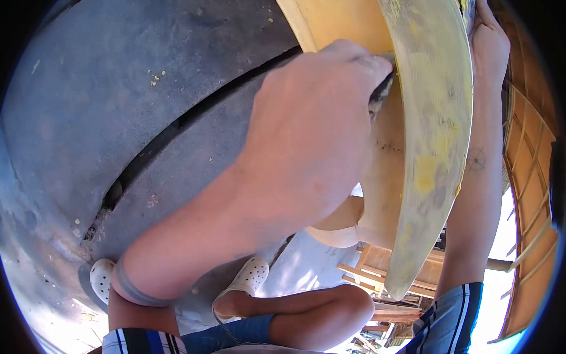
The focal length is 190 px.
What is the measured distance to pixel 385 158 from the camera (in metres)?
0.204

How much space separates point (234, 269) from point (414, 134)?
601 millimetres

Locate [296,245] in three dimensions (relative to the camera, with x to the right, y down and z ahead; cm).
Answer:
(6.2, 31.3, 81.9)

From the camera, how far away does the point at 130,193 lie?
30.1 centimetres

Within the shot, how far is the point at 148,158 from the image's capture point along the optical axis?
0.429m

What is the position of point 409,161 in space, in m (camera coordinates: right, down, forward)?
(0.112, -0.015, 0.138)

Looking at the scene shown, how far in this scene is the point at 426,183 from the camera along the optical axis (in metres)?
0.132

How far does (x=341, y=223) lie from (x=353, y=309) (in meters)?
0.202

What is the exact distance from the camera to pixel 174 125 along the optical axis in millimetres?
492

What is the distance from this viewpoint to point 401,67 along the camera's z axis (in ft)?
0.306

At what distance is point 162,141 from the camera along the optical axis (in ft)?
1.520

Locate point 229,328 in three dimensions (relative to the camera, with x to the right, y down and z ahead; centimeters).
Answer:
(-12.8, 36.6, 32.9)

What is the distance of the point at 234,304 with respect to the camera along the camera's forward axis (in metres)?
0.443

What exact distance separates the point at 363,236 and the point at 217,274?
1.439ft

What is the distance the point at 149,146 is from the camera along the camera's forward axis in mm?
436
